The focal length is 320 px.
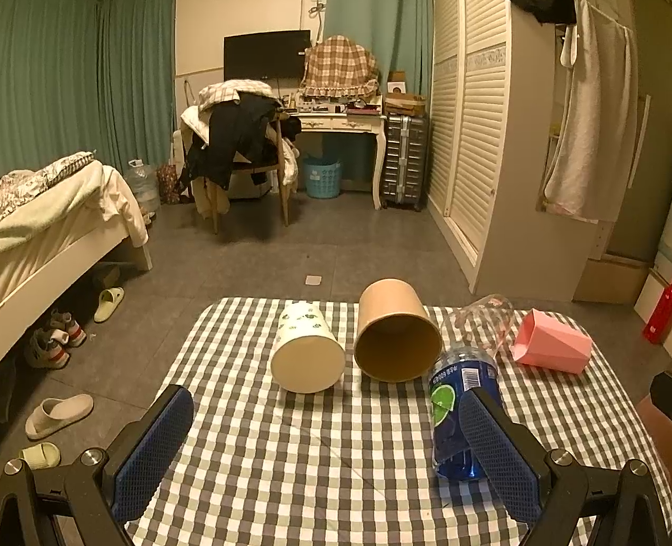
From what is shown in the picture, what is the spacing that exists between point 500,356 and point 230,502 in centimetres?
34.2

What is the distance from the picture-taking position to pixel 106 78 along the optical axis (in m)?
2.352

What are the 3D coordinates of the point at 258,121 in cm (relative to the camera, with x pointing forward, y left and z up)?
(142.9, 36.9, 74.5)

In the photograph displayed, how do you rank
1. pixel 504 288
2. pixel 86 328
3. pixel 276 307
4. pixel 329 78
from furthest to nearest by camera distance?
pixel 329 78 → pixel 504 288 → pixel 86 328 → pixel 276 307

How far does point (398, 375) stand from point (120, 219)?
145.8cm

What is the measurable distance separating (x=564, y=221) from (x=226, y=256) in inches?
67.30

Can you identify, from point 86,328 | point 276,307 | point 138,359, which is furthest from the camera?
point 86,328

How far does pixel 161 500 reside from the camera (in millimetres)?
188

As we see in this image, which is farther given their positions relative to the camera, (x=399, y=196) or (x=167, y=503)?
(x=399, y=196)

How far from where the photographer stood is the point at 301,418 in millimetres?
282

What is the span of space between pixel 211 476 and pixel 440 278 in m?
1.481

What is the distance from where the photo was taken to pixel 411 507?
0.665 ft

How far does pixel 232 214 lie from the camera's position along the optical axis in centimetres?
227.6

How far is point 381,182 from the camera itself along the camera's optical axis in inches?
92.94

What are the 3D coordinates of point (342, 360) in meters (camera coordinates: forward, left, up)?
(0.301, -0.007, -0.083)

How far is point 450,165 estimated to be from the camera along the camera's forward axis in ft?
6.311

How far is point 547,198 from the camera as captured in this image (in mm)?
1134

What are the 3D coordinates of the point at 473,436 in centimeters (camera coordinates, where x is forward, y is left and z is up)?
(9.3, -4.7, -5.5)

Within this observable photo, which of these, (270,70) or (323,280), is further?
(270,70)

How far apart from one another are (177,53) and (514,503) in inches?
135.47

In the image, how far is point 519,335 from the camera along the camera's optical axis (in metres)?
0.374

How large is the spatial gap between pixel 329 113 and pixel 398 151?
56.6 cm
